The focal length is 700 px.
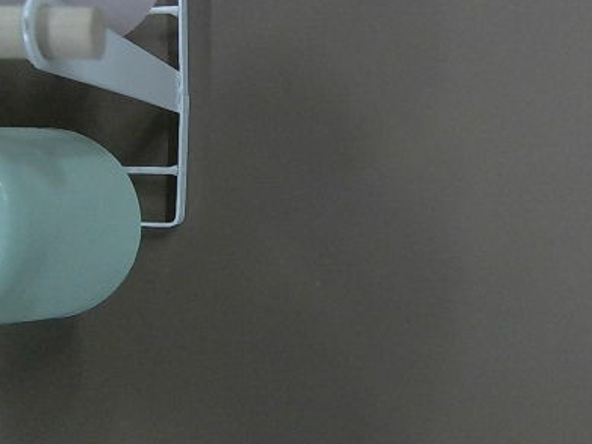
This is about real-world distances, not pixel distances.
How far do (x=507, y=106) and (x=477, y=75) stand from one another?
22 mm

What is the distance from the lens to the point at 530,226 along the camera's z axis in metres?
0.353

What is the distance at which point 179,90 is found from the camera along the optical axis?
340mm

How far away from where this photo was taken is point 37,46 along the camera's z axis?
18.0 cm

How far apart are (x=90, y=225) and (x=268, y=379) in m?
0.157

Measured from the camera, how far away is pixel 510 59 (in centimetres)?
34.7

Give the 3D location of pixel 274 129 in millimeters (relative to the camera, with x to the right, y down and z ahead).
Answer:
(-11, -47, 354)

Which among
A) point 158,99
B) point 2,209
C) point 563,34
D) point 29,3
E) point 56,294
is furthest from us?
point 563,34

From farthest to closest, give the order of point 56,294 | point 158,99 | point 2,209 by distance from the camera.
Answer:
point 158,99, point 56,294, point 2,209

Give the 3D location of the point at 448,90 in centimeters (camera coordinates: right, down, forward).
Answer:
(7.7, -6.6, 35.0)

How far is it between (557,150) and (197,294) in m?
0.196

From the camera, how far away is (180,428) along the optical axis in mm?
367

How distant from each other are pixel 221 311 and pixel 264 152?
0.275 feet

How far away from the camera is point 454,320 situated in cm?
35.8

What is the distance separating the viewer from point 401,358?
14.17 inches

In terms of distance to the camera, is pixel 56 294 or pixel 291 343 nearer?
pixel 56 294

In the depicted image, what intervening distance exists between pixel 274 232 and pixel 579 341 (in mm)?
164

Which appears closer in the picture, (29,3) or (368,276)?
(29,3)

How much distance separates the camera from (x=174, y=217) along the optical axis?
13.62 inches

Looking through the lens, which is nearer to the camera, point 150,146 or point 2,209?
point 2,209

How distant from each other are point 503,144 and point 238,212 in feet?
0.452

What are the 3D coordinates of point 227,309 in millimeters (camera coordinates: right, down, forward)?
(-35, 45, 361)

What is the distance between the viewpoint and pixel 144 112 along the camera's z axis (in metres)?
0.356
